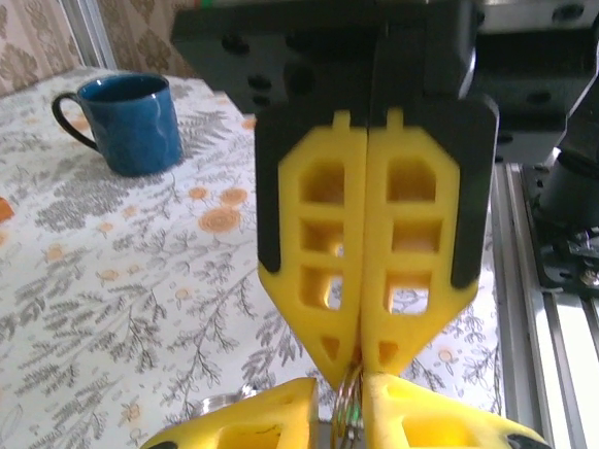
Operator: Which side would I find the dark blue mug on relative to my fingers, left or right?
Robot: left
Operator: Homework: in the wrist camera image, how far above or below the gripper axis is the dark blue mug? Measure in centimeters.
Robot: up by 2.1 cm
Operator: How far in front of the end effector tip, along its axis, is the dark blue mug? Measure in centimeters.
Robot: 33.4 cm
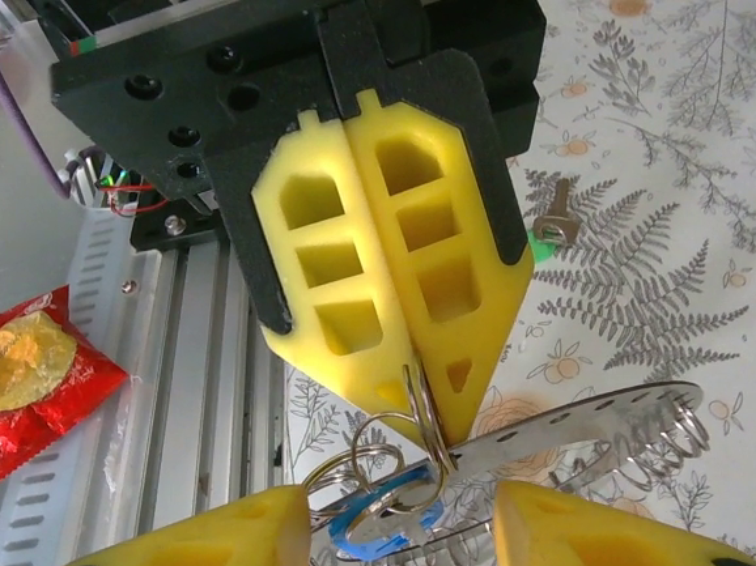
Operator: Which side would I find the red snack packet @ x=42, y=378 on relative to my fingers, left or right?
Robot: left
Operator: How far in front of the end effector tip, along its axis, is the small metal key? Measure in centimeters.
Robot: 21.4 cm
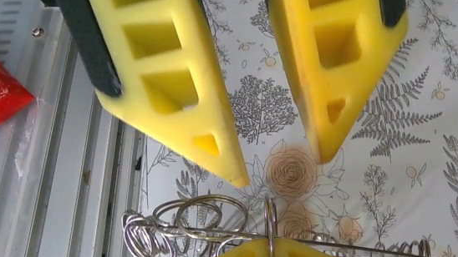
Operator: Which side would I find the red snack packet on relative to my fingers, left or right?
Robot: left
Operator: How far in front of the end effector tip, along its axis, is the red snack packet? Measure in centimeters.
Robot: 17.1 cm
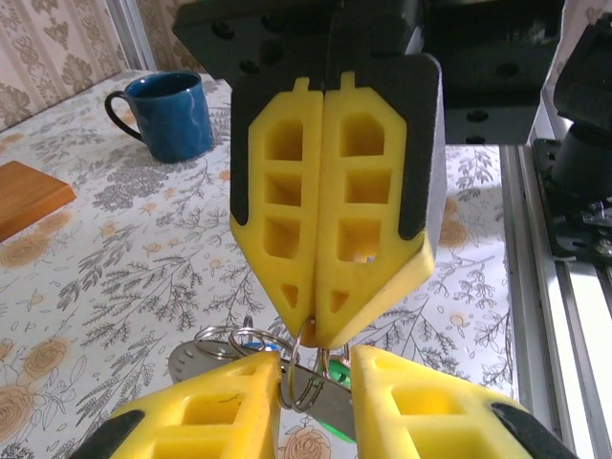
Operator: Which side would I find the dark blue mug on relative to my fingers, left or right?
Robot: left
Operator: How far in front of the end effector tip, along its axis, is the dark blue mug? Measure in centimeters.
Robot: 35.5 cm
